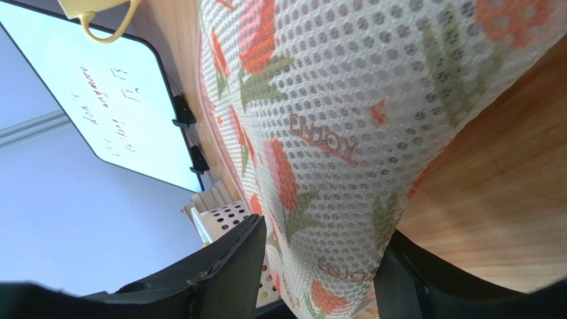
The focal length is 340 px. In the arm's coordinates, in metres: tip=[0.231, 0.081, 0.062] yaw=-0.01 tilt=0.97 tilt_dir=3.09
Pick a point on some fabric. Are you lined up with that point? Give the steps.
Fabric: at (350, 76)
Where the gripper would land if lowered straight down: (314, 218)
Gap right in the image ~ 0.018 m
Gap up in the image ~ 0.079 m
Image right, in the arm's axes = (cos(yaw), sin(yaw)) = (cos(-0.01), sin(-0.01)) = (1.000, -0.010)
Image up, in the arm's axes = (-sin(yaw), cos(yaw)) = (0.010, 1.000)
Move = gap right * image right + gap up * image up = 0.018 * (1.000, -0.010) + 0.079 * (0.010, 1.000) = (0.019, 0.079) m
Goal = tip + move = (0.231, 0.081) + (0.019, 0.079) = (0.250, 0.160) m
Length of the move = sqrt(0.019**2 + 0.079**2) = 0.081 m
Lined up (within 0.02 m)? 0.081 >= 0.02, so no
